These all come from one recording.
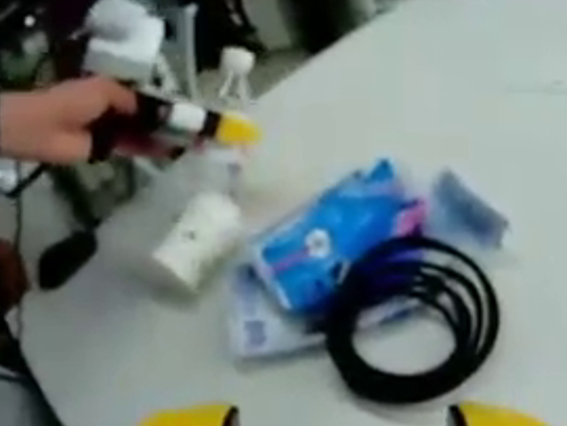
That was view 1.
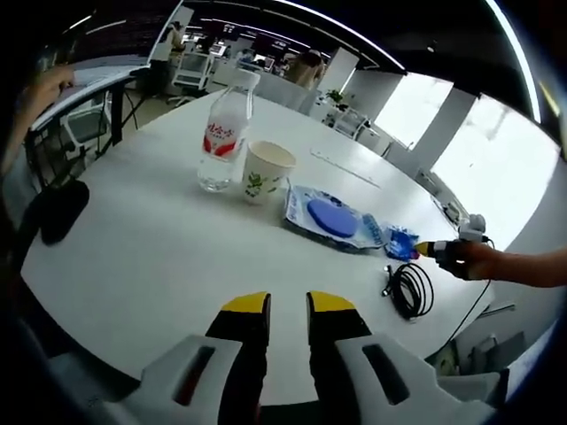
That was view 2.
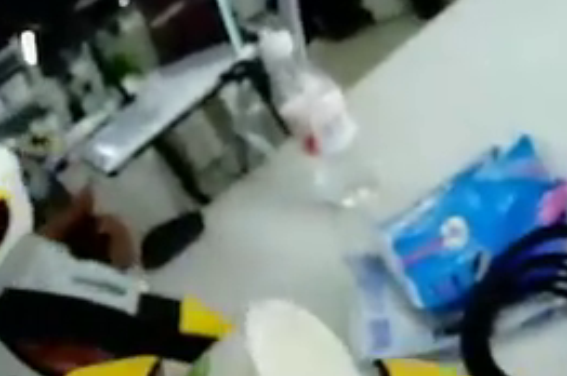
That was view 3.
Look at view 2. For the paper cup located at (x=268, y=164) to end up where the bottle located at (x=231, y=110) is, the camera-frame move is 4.1 cm to the left, 5.7 cm up and 4.4 cm back.
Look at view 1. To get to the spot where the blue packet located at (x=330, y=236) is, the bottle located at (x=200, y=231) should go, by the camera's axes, 10.9 cm to the right, 0.2 cm down and 2.0 cm back.
